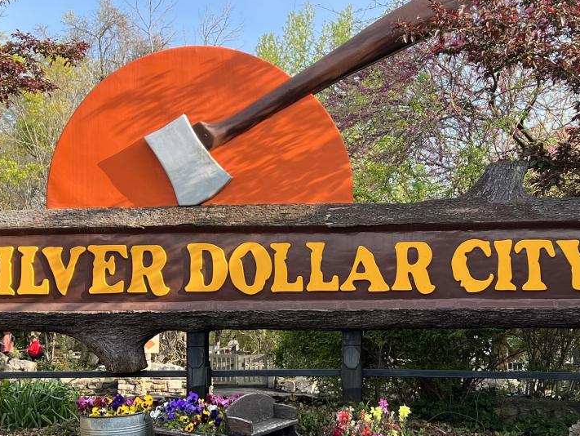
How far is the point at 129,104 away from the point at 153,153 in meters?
0.47

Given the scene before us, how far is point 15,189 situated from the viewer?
19.7m

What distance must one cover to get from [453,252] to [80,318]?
2.95 metres

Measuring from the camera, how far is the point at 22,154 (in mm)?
20631

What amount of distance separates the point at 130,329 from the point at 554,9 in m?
4.27

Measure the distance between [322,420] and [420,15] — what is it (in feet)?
11.0

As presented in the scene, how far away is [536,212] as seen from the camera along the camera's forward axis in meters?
5.49

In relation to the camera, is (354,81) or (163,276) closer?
(163,276)

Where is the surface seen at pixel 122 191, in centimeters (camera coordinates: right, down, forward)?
(-139, -22, 620)

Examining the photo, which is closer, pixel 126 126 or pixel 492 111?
pixel 126 126

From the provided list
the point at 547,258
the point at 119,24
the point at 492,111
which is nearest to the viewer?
the point at 547,258

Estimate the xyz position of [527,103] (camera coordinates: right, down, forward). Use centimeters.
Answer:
(326, -157, 1015)

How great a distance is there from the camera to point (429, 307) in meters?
5.53

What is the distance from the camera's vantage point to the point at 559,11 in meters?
6.03

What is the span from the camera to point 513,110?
33.3 feet

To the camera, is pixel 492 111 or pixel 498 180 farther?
pixel 492 111

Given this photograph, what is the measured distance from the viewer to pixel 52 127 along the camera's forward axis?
66.1 ft

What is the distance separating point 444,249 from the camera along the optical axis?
558cm

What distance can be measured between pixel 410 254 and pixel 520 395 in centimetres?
358

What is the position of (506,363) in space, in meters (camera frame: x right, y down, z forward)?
(2.63, 1.77, 8.86)

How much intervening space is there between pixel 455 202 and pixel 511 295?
810 millimetres

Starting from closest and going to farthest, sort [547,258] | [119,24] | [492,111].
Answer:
[547,258] → [492,111] → [119,24]

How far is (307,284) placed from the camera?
5666 millimetres
